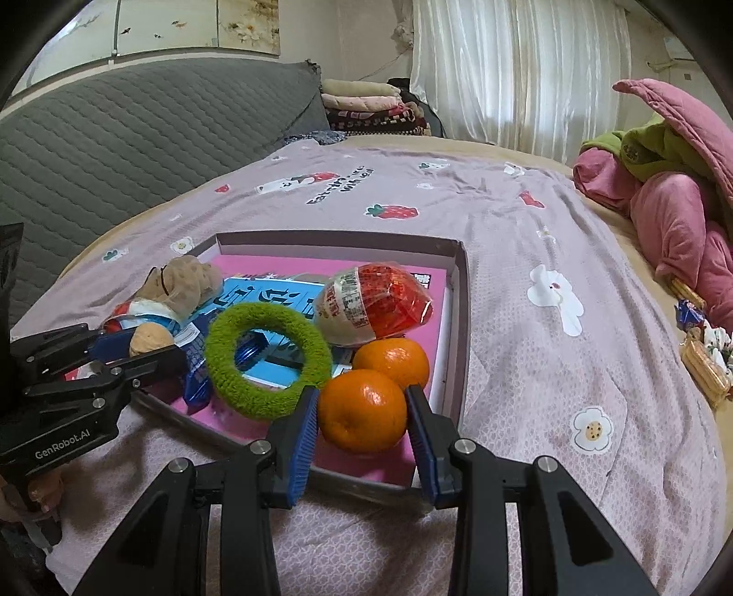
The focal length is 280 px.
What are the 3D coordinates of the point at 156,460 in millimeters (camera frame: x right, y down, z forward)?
(-129, 86, 123)

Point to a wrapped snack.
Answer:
[376,303]

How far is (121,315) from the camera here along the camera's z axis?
0.151m

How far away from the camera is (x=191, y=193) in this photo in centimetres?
64.6

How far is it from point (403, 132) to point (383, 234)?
1723 millimetres

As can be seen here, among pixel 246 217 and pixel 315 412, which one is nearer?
pixel 315 412

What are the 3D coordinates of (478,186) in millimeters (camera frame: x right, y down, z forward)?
(230, -269, 486)

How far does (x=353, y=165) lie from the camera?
2.076 ft

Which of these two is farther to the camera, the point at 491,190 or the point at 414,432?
the point at 491,190

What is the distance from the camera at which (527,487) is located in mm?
61

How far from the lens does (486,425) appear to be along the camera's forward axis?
0.136 meters

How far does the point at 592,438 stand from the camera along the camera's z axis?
11.9cm

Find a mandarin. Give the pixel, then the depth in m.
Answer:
(362,411), 0.098 m

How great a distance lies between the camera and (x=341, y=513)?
10.8 cm

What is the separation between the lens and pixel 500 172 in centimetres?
57.9

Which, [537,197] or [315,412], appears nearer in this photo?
[315,412]

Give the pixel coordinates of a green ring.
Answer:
(268, 362)

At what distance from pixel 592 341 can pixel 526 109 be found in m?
2.652

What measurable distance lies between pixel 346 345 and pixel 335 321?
1.7cm

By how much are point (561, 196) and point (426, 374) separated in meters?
0.578
